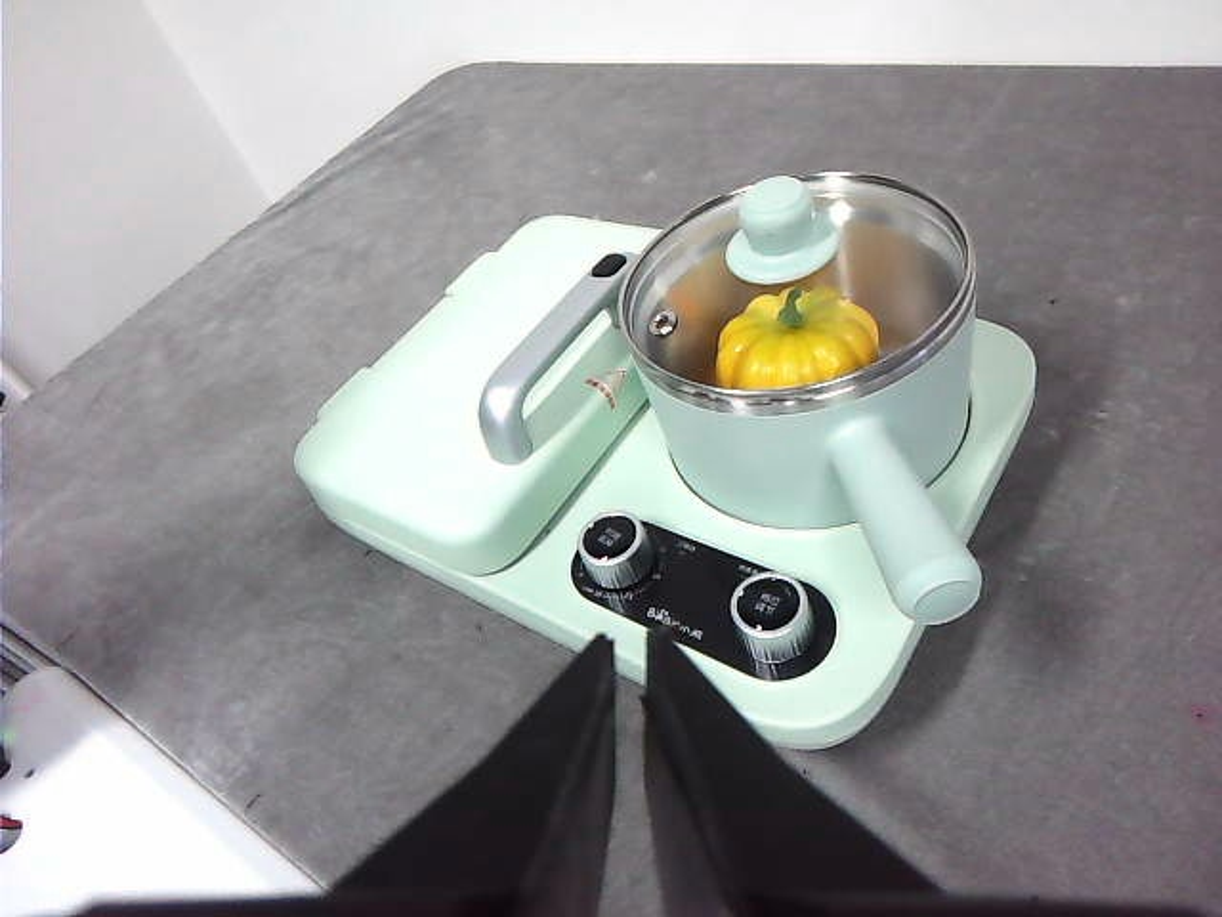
If a marble started at the mint-green cylindrical steamer pot at (842, 449) and rolled straight toward the right edge of the photo, would it cross the photo's centre line?
Answer:
no
Cutting the print down the middle and keeping only the left piece, would you still have most of the mint-green cylindrical steamer pot at (842, 449)?
Answer:
no
